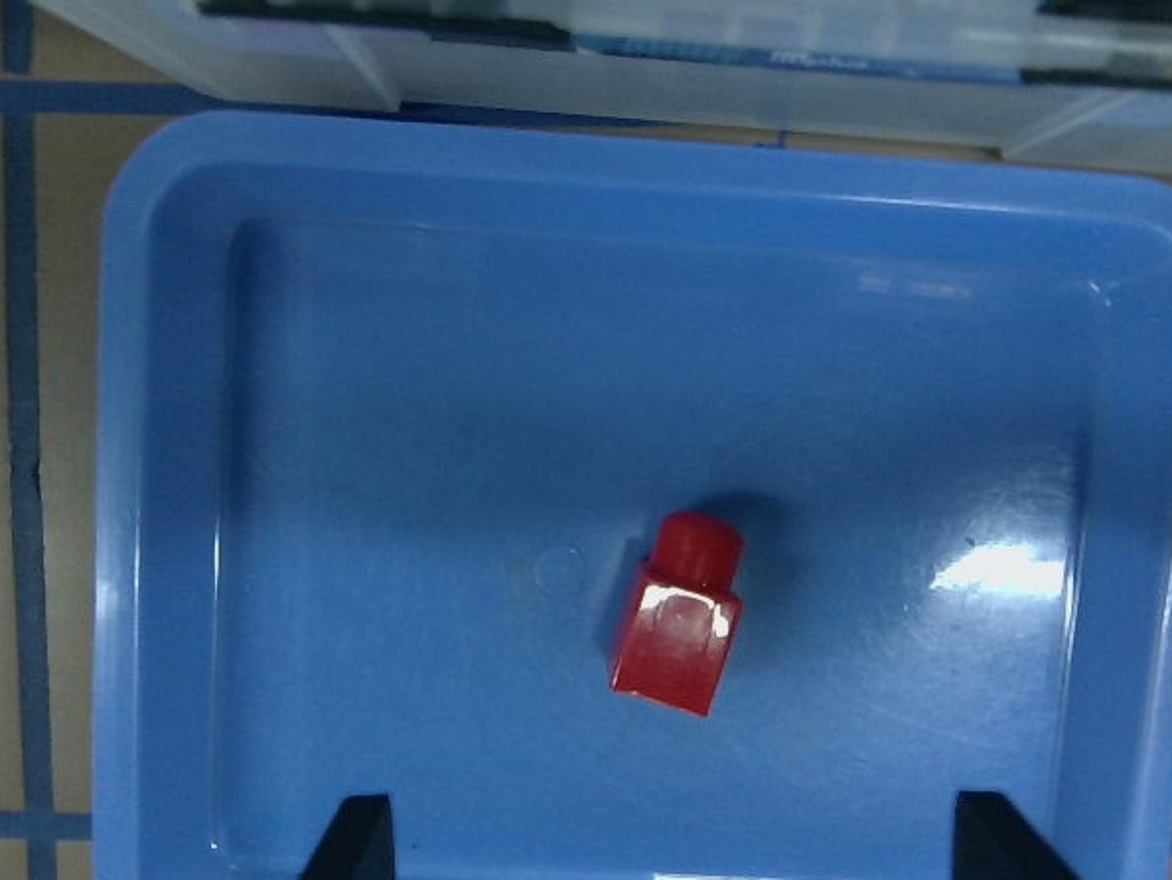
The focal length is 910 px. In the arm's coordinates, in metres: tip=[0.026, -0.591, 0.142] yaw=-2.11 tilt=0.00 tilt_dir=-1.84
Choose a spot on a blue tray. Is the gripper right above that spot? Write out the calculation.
Blue tray: pixel (425, 366)
Spot straight below the gripper: (647, 631)
Offset right in the image ≈ -0.069 m
Offset up in the image ≈ 0.080 m
Image right, in the arm's axes = (cos(yaw), sin(yaw)) = (cos(-2.11), sin(-2.11)) = (-0.513, -0.858)
Image up, in the arm's axes = (-sin(yaw), cos(yaw)) = (0.858, -0.513)
Move = offset right × image right + offset up × image up = -0.069 × (-0.513, -0.858) + 0.080 × (0.858, -0.513) = (0.104, 0.018) m
New position = tip + move = (0.026, -0.591) + (0.104, 0.018) = (0.130, -0.573) m
Length of the move = √(0.104² + 0.018²) = 0.106 m
Lined up (within 0.02 m)? 0.106 ≥ 0.02, so no
